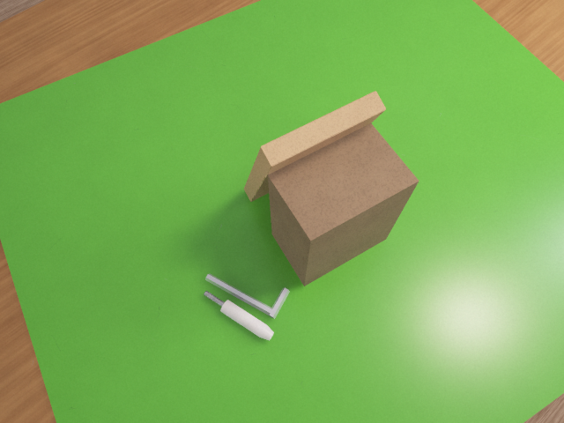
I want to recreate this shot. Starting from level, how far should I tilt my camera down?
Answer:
About 64 deg
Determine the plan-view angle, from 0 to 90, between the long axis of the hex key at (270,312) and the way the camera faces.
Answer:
About 60 deg
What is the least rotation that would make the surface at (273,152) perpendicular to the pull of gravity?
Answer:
About 20 deg
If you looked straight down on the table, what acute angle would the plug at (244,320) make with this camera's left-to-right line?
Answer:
About 32 deg
